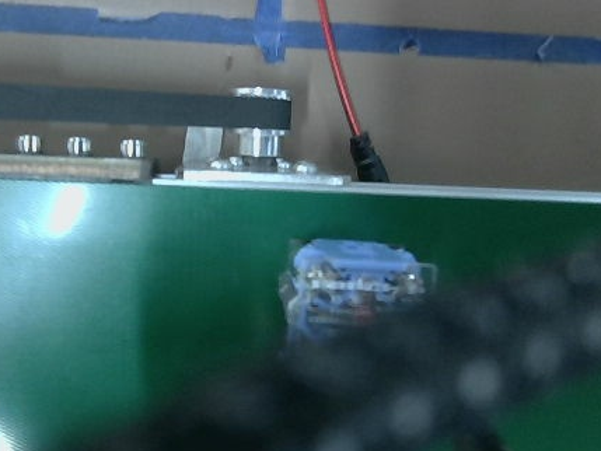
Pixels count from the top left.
Is the camera more than 10 cm away from the point at column 523, row 195?
A) No
B) Yes

B

What depth does the camera see the point at column 563, row 147 at?
A) 26 cm
B) 18 cm
C) 57 cm
D) 38 cm

A

Next: the point at column 58, row 55 or the point at column 519, row 231, which is closer to the camera?
A) the point at column 58, row 55
B) the point at column 519, row 231

B

What's the as-the-crow-flies distance from the point at column 519, row 231 to the point at column 523, row 195? Roughly is fine.

1 cm.

Is the point at column 439, row 66 less than 60 cm out from the lens?
A) No
B) Yes

B

